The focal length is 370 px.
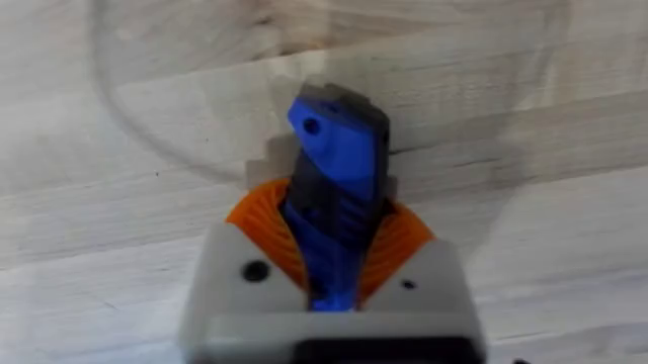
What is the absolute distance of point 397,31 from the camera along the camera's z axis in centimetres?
16.0

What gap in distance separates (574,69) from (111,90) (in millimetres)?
213

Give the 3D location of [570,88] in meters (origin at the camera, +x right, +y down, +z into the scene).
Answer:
(0.115, -0.042, 0.176)

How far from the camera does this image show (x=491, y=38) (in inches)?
6.42

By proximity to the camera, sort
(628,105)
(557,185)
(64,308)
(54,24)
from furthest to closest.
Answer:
(64,308), (557,185), (628,105), (54,24)

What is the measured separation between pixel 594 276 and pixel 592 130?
0.112 metres

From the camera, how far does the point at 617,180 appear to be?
0.204m

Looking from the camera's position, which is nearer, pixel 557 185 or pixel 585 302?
pixel 557 185

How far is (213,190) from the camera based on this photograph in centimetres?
19.8

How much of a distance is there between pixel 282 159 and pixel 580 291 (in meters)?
0.221

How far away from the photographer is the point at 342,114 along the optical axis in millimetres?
166

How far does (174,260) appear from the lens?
22.2cm

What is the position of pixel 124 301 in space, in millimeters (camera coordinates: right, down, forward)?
(-132, 81, 239)

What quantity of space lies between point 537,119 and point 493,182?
0.039 meters

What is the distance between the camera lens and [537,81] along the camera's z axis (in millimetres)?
174

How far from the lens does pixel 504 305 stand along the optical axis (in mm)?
254

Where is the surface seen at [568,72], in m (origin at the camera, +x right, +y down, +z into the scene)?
(0.112, -0.049, 0.172)

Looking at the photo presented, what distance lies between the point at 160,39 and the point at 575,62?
18.6 cm

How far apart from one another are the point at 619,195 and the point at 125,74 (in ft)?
0.870

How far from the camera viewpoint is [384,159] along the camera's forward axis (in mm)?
169

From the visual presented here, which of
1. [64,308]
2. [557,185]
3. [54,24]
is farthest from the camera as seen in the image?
[64,308]

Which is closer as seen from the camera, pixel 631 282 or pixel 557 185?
pixel 557 185
